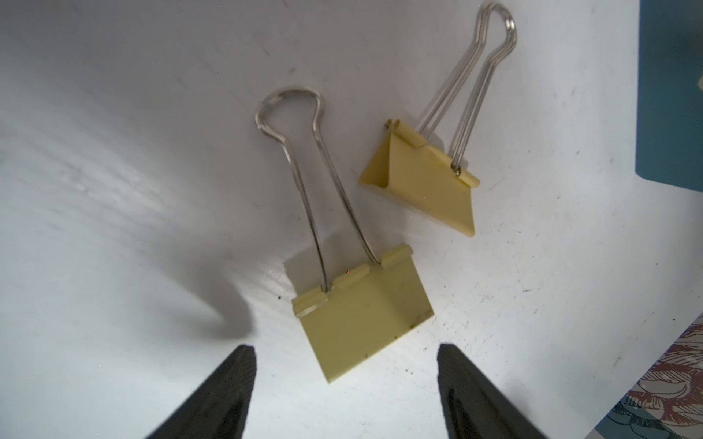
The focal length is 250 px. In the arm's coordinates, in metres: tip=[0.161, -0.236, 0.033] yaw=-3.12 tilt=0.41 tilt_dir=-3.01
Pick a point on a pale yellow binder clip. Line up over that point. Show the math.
Pale yellow binder clip: at (365, 315)
Where the gripper would land: (347, 353)
Error right in the picture ≈ 0.009 m
Error up in the picture ≈ 0.012 m
Picture right, in the arm's axes = (cos(yaw), sin(yaw)) = (cos(-3.12), sin(-3.12)) = (-1.000, -0.022)
Picture up, in the arm's axes = (-sin(yaw), cos(yaw)) = (0.022, -1.000)
Move = error right * picture right + error up * picture up = 0.009 * (-1.000, -0.022) + 0.012 * (0.022, -1.000) = (-0.009, -0.012) m
New position = tip + move = (0.161, -0.236) + (-0.009, -0.012) = (0.152, -0.248) m
Length of the move = sqrt((-0.009)^2 + (-0.012)^2) = 0.015 m
Lined up before moving (within 0.02 m)? 0.015 < 0.02, so yes
